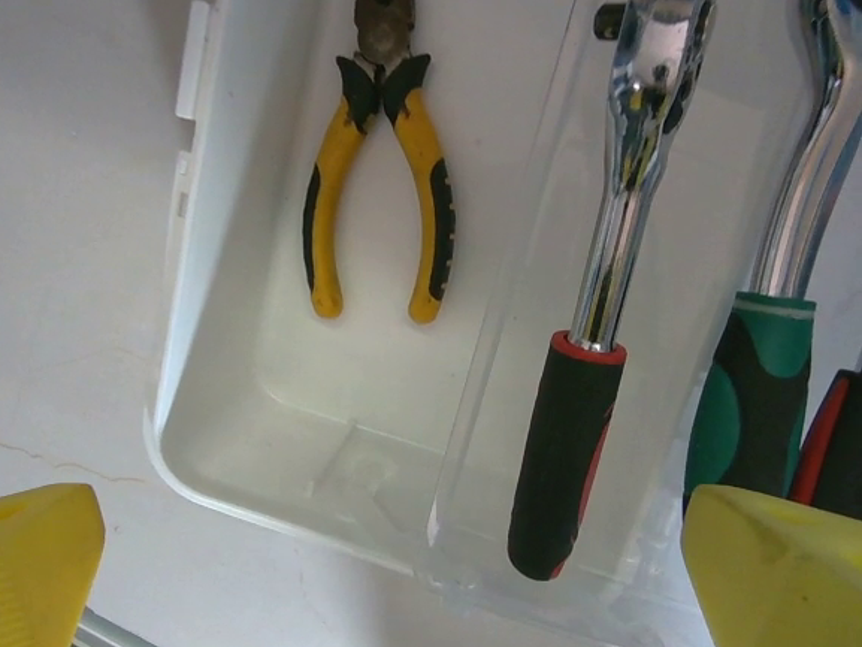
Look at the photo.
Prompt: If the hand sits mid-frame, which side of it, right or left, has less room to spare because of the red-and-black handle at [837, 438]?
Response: Right.

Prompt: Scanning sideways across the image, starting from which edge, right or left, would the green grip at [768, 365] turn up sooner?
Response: Right.

